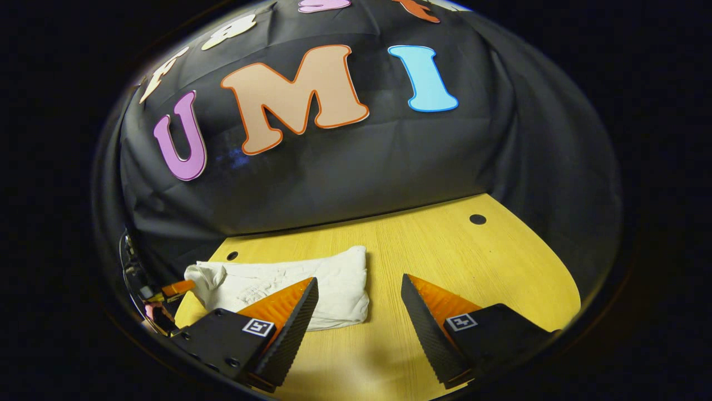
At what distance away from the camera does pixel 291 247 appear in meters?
0.55

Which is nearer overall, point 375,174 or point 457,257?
point 457,257

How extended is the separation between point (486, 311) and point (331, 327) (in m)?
0.33

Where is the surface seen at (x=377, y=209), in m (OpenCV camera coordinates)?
(0.067, 0.013, 0.552)

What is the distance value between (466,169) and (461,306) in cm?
54.5

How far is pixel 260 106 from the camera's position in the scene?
1.142 feet

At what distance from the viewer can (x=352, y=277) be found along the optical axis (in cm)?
35.9

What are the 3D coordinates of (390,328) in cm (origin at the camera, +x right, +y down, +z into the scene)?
(6.4, 26.7, 26.0)

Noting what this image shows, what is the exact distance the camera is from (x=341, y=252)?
1.612 ft

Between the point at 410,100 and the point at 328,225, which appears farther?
the point at 328,225

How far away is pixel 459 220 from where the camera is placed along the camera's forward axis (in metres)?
0.50

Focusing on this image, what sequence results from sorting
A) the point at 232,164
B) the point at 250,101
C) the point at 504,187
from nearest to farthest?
the point at 250,101 → the point at 232,164 → the point at 504,187

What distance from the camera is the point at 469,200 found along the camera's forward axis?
0.58m

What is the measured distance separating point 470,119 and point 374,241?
0.53m

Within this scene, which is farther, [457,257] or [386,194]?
[386,194]

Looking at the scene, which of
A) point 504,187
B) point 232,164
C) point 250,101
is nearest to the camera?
point 250,101

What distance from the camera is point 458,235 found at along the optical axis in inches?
17.60

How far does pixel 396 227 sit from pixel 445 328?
19.10 inches

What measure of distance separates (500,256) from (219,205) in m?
0.88

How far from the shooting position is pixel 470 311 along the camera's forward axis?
77mm

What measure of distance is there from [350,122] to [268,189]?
320 mm

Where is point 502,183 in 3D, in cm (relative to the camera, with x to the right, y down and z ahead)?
(58.5, -10.0, 53.6)

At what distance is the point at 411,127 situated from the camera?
1.389 ft
